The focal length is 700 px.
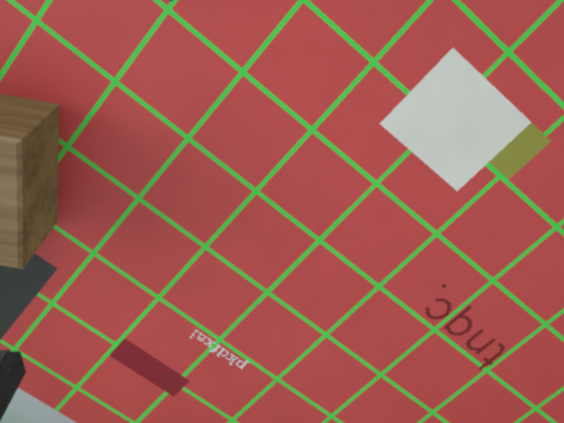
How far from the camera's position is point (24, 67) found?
27.2cm

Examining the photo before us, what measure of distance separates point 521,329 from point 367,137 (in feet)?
0.39

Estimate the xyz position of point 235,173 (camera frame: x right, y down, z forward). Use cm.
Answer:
(-1.9, -1.6, 28.8)

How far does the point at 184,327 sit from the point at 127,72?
120mm

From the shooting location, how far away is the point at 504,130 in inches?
10.85

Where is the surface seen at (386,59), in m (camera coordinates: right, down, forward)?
(0.039, -0.057, 0.265)

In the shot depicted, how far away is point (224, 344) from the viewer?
32.6cm

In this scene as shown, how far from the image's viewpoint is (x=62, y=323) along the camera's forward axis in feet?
1.06

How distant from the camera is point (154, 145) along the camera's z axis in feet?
0.93

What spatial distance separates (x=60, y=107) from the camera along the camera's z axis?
0.28m

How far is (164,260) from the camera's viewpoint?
307 mm

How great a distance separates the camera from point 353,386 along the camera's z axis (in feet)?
1.10

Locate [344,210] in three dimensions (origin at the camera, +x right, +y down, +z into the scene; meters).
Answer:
(0.026, 0.000, 0.293)

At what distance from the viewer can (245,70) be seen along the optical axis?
269 millimetres
